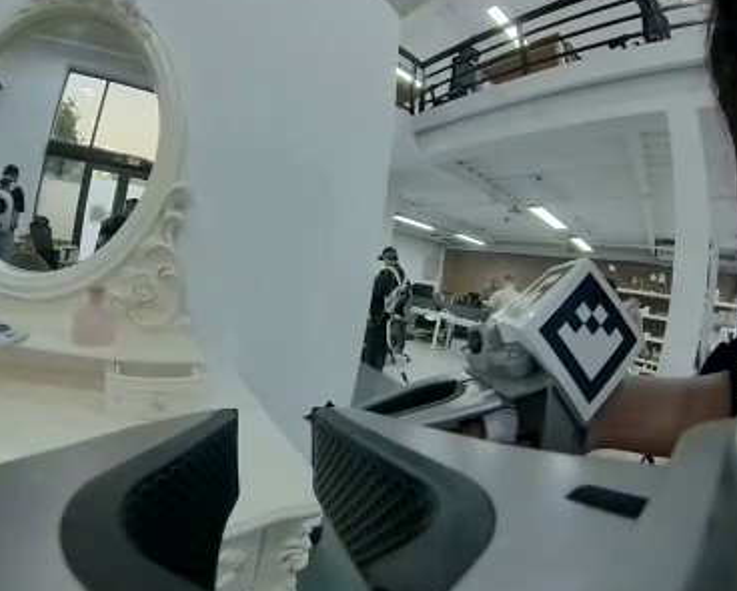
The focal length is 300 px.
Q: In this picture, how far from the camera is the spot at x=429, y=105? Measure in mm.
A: approximately 3313 millimeters
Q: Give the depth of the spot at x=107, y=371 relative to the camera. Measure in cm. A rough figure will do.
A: approximately 39 centimeters
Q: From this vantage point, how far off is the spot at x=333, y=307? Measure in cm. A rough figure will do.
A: approximately 88 centimeters
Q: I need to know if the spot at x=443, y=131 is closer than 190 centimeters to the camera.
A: nope
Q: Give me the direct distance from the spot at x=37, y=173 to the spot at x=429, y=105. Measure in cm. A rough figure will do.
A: approximately 389 centimeters
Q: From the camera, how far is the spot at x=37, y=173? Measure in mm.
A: approximately 334 millimeters
